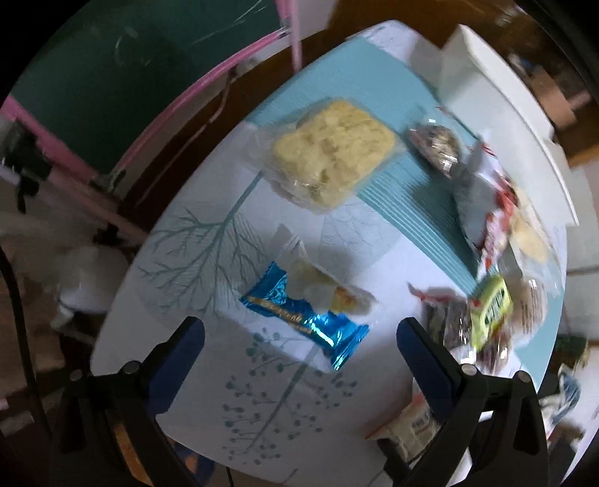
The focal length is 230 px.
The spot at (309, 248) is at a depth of 14.7 cm.
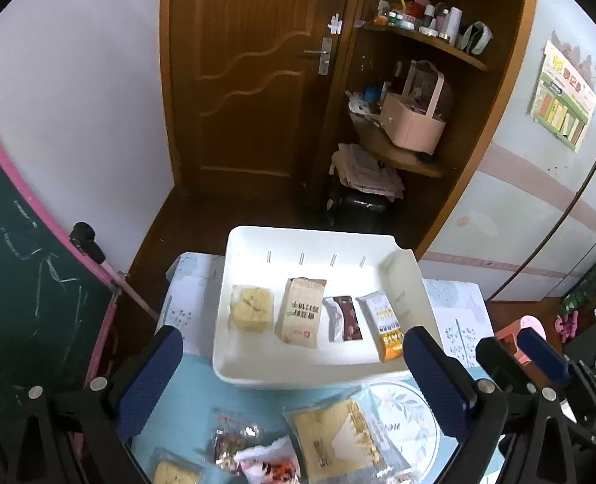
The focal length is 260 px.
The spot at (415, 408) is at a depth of 32.4 cm.
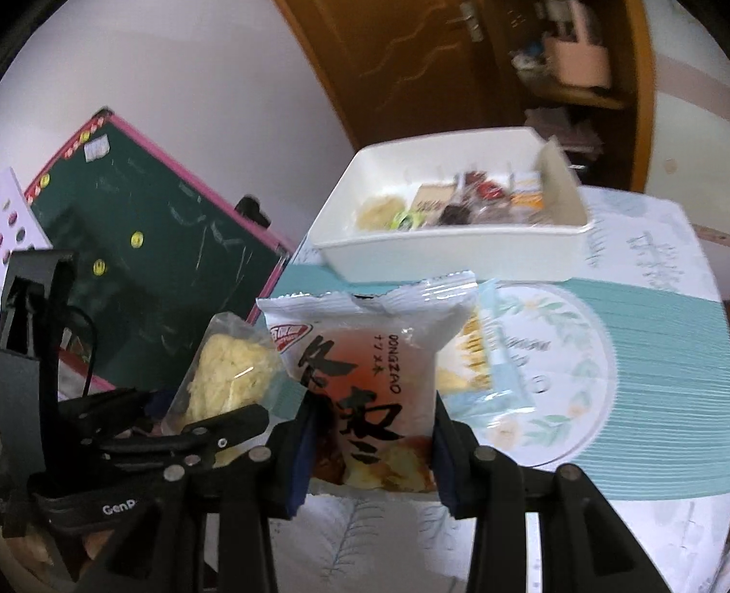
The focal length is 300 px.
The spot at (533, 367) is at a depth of 23.6 cm.
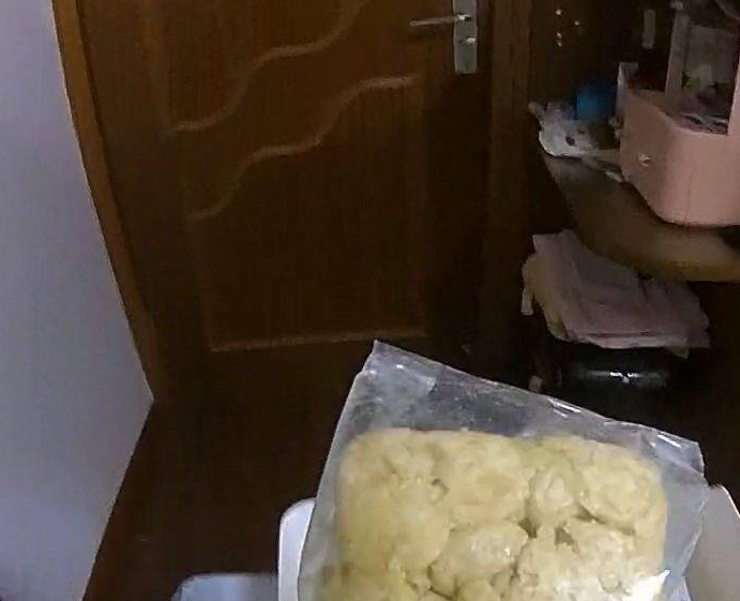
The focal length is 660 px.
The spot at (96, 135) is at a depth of 129.6 cm.
